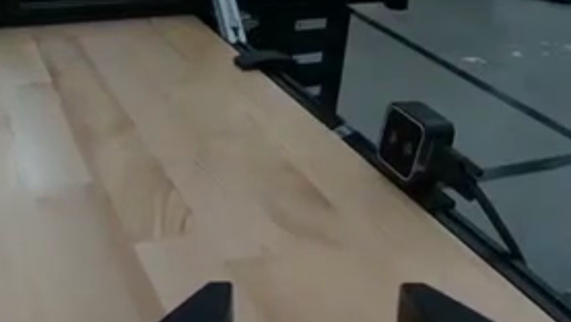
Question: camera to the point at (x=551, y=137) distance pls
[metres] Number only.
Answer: 2.946

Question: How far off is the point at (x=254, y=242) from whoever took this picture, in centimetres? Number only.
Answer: 42.1

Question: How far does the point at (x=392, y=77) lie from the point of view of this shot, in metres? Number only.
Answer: 3.437

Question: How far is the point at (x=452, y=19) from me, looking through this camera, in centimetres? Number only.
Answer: 448.7

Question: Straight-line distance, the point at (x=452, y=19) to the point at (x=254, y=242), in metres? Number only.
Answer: 4.326

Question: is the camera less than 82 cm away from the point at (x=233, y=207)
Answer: yes

